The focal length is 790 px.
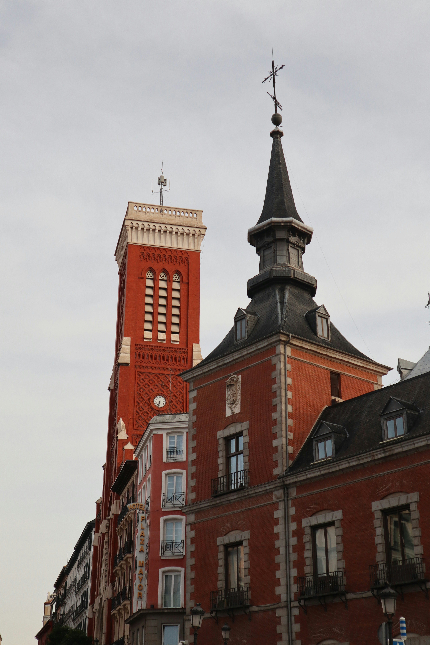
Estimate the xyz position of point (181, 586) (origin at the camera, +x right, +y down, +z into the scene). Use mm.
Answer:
(-1906, 15140, 45156)

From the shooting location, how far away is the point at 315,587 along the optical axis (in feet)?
89.3

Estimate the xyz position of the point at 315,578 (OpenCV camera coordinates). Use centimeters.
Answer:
(350, 894, 2755)

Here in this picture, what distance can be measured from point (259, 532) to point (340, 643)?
5.53 metres

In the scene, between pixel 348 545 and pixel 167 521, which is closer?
pixel 348 545

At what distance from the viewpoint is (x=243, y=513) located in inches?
1234

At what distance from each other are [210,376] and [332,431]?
7800 millimetres

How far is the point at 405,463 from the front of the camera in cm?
2595

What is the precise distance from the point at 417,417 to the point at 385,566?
17.0 feet

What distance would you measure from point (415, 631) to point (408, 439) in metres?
5.85

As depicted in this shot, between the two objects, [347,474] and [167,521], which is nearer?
[347,474]

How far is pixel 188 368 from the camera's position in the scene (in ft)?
214

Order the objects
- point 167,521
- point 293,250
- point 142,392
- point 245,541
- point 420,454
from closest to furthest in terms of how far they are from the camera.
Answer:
point 420,454 < point 245,541 < point 293,250 < point 167,521 < point 142,392

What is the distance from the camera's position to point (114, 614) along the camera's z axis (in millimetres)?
57653

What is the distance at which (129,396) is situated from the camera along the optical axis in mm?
68219

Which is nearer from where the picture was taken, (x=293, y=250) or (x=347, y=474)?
(x=347, y=474)

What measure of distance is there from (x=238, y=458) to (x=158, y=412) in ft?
117

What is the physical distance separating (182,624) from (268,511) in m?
17.2

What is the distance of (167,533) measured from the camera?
46458mm

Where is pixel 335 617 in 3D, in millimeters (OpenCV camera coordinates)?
(4065, 9907, 26521)

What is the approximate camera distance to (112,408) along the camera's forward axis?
7298 cm

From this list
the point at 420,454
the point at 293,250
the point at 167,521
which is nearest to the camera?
the point at 420,454

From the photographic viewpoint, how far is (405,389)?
29645 millimetres
